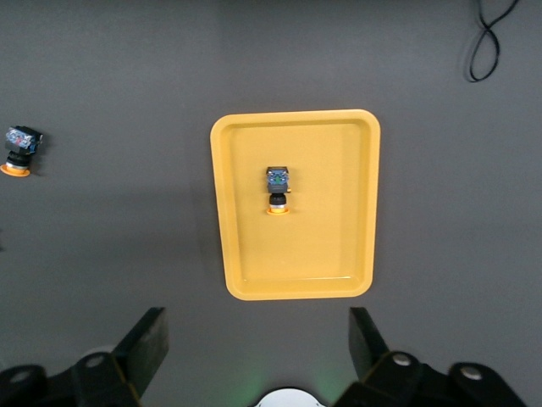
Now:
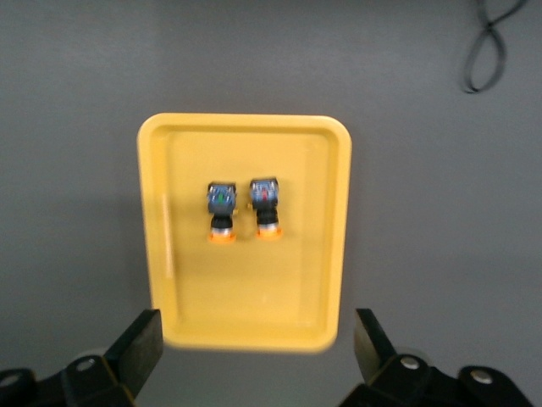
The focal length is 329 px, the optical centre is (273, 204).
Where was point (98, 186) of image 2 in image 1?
[174, 177]
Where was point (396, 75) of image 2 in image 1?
[413, 71]
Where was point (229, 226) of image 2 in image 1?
[284, 202]
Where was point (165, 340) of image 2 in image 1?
[231, 297]
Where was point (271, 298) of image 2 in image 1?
[317, 257]
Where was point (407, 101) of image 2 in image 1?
[423, 92]
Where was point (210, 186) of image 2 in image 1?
[268, 170]
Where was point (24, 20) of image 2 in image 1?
[112, 47]
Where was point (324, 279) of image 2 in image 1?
[360, 239]
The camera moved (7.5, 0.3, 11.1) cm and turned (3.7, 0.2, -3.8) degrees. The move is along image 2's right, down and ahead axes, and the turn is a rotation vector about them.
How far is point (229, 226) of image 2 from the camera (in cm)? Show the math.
Same point in image 1: (284, 202)
Lens distortion: small
With the camera's turn undone = (284, 202) rotated by (-3.7, -0.2, 3.8) degrees = (282, 224)
Shift in x = 282 − 229 = 53 px
Pixels from centre = 282 − 273 = 9 px
Depth = (focal length × move right − pixels from centre × move ahead) / shift = (329 × 7.5 − 9 × 11.1) / 53 = (2467.5 − 99.9) / 53 = 2367.6 / 53 = 44.7 cm
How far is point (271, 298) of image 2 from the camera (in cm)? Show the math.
Same point in image 1: (317, 257)
Lens distortion: small
With the camera's turn undone = (317, 257) rotated by (-3.7, -0.2, 3.8) degrees = (312, 282)
Shift in x = 312 − 271 = 41 px
Pixels from centre = 312 − 273 = 39 px
Depth = (focal length × move right − pixels from centre × move ahead) / shift = (329 × 7.5 − 39 × 11.1) / 41 = (2467.5 − 432.9) / 41 = 2034.6 / 41 = 49.6 cm
